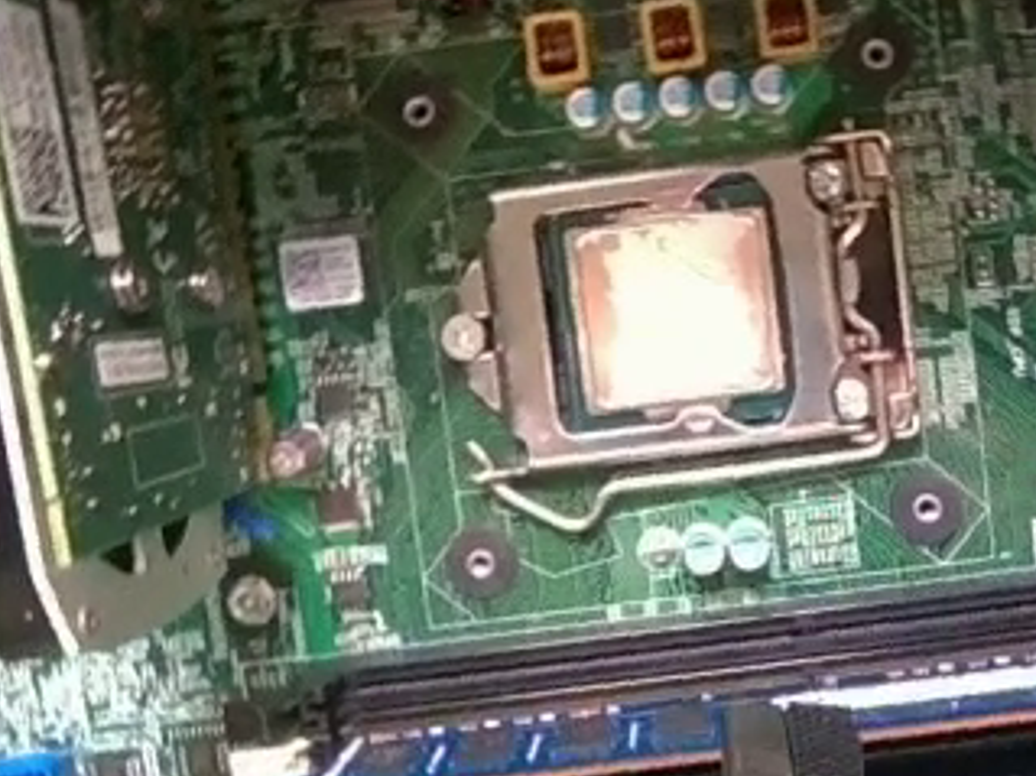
Is the processor socket @ 693,323's width under 4 inches?
Answer:
yes
In this picture, how far from the camera is the processor socket @ 693,323, in inches?
Answer:
8.2 inches
I'd like the real length of the processor socket @ 693,323, please. (Unit: inches)
Answer:
2.9 inches
If you measured straight from the motherboard @ 511,115 to the processor socket @ 693,323 with a ruler, what would you get, in inches?
Answer:
1.8 inches
Can you tell how far the motherboard @ 511,115 is from the camera, in inches?
Answer:
8.2 inches
